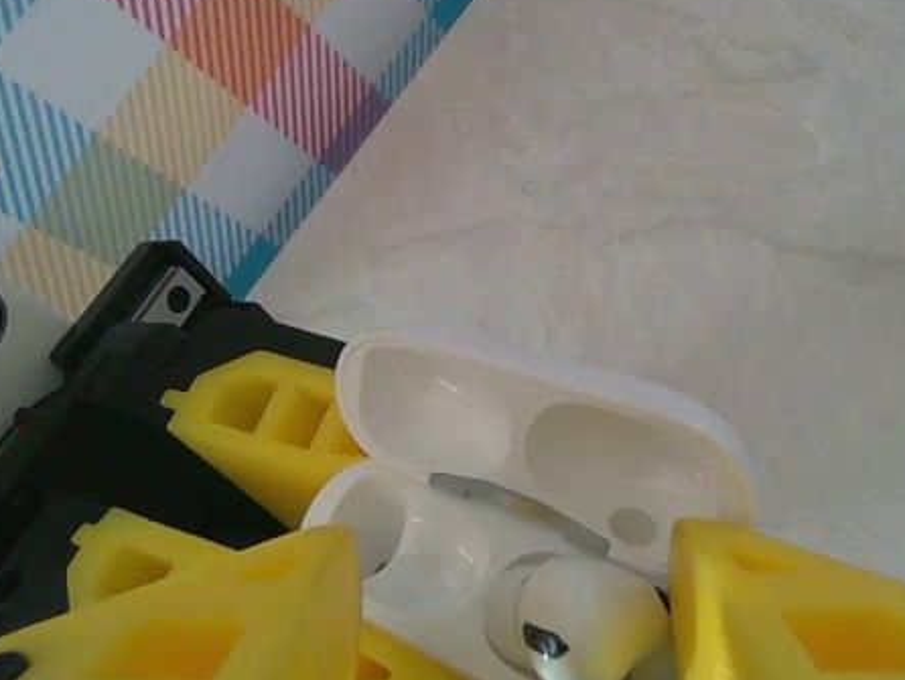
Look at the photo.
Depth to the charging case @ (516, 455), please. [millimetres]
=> Approximately 105 mm.
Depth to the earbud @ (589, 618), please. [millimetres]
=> Approximately 87 mm.
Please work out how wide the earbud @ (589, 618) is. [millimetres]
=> My estimate is 16 mm.
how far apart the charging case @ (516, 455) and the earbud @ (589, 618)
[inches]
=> Around 0.9 in, point to point.
